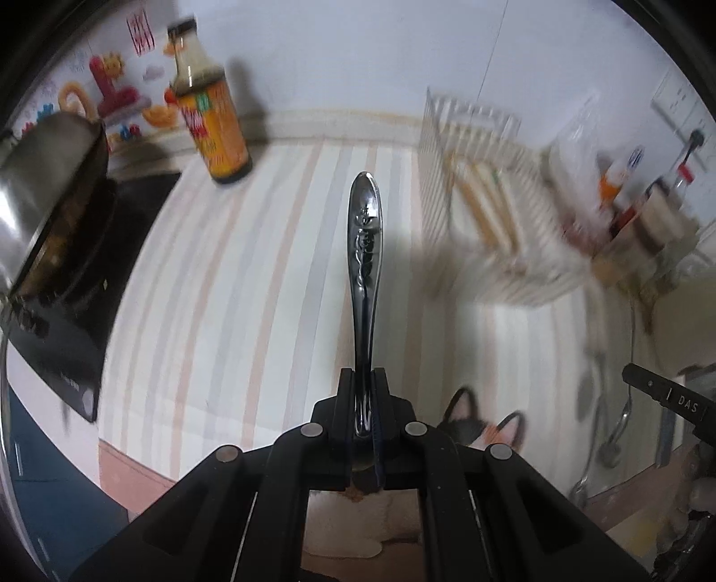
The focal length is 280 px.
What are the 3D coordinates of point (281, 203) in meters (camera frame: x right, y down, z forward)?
(-0.096, -0.124, 0.318)

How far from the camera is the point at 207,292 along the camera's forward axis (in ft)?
0.899

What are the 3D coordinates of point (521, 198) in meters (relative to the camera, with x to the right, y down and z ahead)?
(0.241, -0.154, 0.335)

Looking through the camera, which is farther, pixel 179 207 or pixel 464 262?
pixel 179 207

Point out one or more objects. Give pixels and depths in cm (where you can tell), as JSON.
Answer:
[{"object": "cat-print mat", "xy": [483, 430], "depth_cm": 23.0}, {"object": "sauce bottle", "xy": [210, 121], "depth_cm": 22.8}, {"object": "steel spoon", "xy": [365, 251], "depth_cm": 12.6}, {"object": "black stove", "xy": [134, 246], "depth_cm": 29.3}, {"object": "clear slatted utensil basket", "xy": [488, 215]}]

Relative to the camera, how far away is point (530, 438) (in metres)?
0.225

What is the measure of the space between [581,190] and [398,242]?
24.8 cm

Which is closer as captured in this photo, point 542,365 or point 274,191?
point 542,365

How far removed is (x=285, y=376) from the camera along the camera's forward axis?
246 millimetres

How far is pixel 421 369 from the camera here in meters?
0.252

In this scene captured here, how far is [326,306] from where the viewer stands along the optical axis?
272 mm

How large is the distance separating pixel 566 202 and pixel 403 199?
24.8cm

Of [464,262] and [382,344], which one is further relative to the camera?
[382,344]

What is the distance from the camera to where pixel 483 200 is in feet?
1.073

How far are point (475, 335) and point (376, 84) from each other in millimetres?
337

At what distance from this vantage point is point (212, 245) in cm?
29.5

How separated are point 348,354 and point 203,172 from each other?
35.3cm

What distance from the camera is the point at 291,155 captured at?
0.351m
